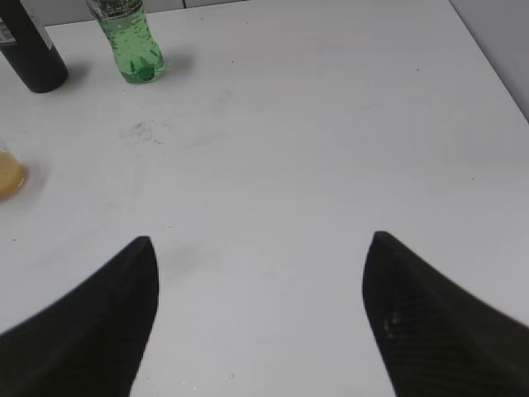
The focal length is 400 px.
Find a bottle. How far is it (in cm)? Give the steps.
Position in the image: (26, 45)
Endpoints: (5, 57), (47, 33)
Apparent size = sqrt((47 - 5)**2 + (57 - 33)**2) = 48 px
Physical size ~ 5.8 cm
Distance from the camera = focal length * physical size / apparent size = 400 * 5.8 / 48 = 48.3 cm
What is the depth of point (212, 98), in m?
0.511
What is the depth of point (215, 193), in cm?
41.9
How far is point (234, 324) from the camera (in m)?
0.335
